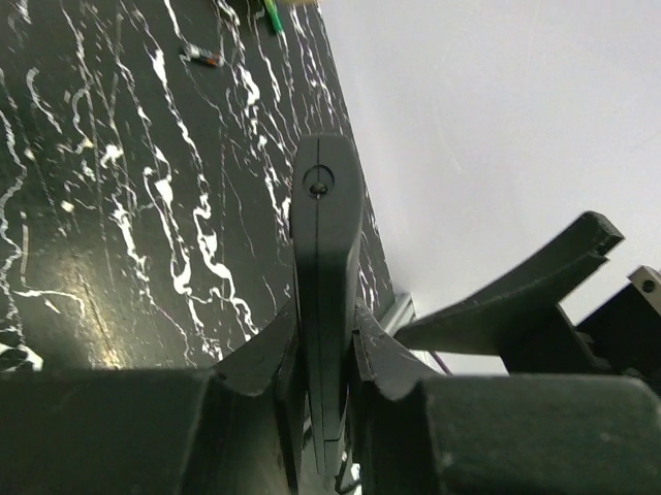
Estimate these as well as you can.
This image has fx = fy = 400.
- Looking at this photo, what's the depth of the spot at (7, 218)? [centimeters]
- about 22.8 cm
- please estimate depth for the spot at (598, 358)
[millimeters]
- about 199 mm
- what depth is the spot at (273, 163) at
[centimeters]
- about 46.6 cm
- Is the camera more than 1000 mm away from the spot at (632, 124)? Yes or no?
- no
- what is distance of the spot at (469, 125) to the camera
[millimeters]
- about 670 mm
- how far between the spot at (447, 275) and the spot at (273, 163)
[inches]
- about 17.5 in
